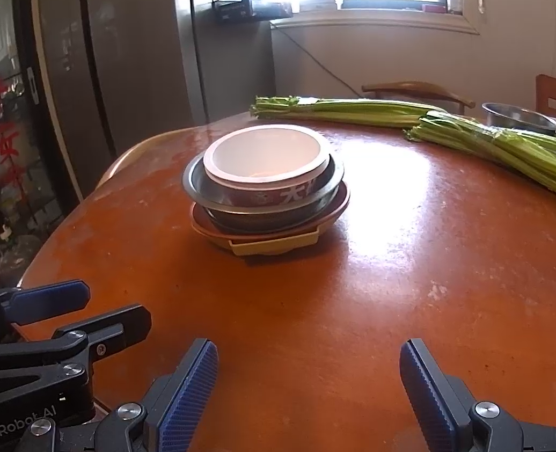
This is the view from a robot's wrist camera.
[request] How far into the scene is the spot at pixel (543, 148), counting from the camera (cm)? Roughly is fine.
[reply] approximately 36 cm
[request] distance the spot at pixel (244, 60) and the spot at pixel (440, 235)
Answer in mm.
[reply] approximately 1180 mm
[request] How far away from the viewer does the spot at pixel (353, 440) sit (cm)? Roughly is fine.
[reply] approximately 15 cm
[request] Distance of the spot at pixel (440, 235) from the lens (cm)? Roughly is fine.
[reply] approximately 29 cm
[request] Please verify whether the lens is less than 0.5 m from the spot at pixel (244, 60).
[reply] no
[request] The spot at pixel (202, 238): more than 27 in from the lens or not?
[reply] no
